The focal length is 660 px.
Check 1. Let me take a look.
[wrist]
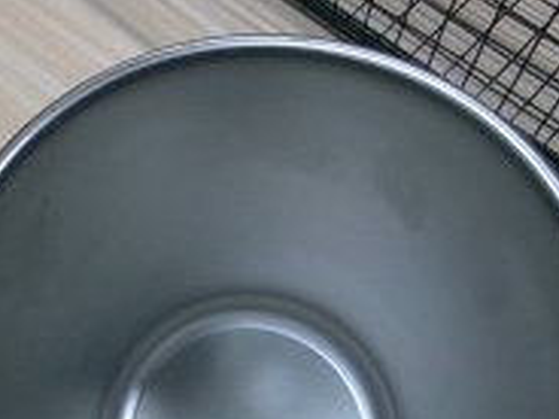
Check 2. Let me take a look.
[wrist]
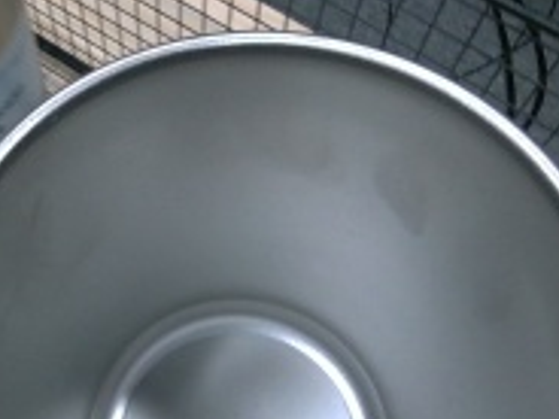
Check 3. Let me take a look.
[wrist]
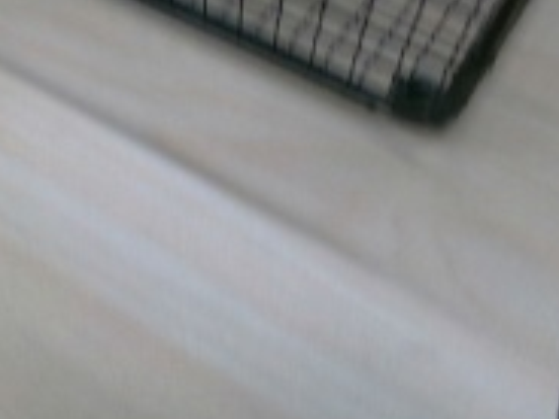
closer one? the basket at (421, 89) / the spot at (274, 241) The spot at (274, 241)
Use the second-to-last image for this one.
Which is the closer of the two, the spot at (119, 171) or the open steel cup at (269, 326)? The spot at (119, 171)
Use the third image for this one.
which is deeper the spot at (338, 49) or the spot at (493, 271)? The spot at (338, 49)
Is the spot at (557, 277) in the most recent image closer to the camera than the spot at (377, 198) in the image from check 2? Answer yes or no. No
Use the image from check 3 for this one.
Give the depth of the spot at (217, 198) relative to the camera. 7.5 in
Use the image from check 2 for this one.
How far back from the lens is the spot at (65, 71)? 14.7 in
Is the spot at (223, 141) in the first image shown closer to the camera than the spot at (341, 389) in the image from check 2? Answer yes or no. Yes
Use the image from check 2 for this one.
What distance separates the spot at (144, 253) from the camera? 4.3 in
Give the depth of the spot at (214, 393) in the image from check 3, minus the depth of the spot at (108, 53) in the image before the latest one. -8.9 in
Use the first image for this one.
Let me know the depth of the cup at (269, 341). 4.8 in
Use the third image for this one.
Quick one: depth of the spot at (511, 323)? 7.1 in
